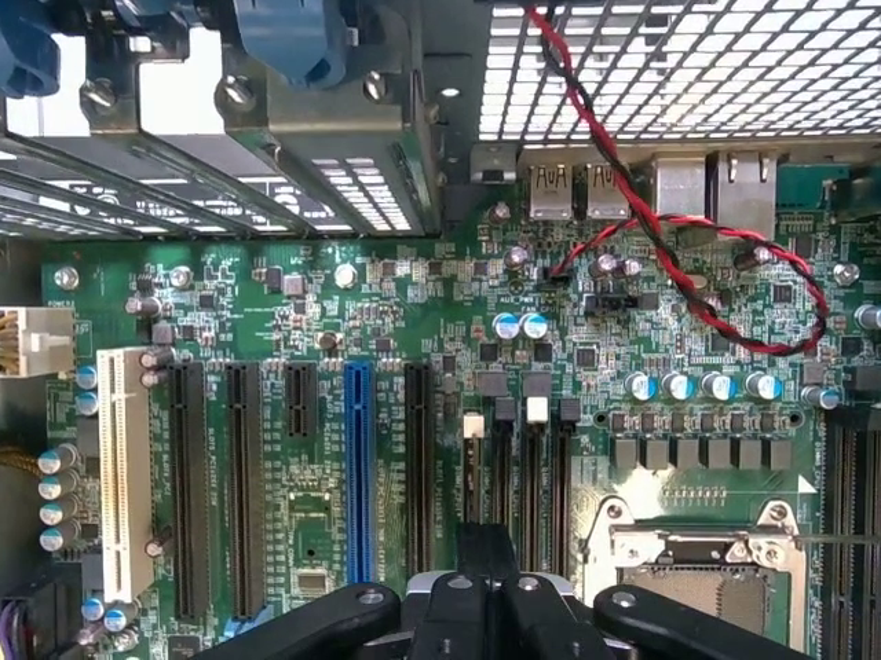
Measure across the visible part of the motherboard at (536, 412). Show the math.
True size ≈ 27.6 cm
Opposite edges: (49, 414), (827, 411)
Apparent size = √((827 - 49)² + (414 - 411)²) = 778 px
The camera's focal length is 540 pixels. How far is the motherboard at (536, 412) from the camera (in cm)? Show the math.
Depth = focal length · true size / apparent size = 540 · 27.6 / 778 = 19.2 cm
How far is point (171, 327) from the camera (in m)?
0.191
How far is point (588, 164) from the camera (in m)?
0.167
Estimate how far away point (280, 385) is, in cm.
19.3
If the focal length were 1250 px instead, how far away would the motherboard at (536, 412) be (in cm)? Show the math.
Depth = focal length · true size / apparent size = 1250 · 27.6 / 778 = 44.3 cm
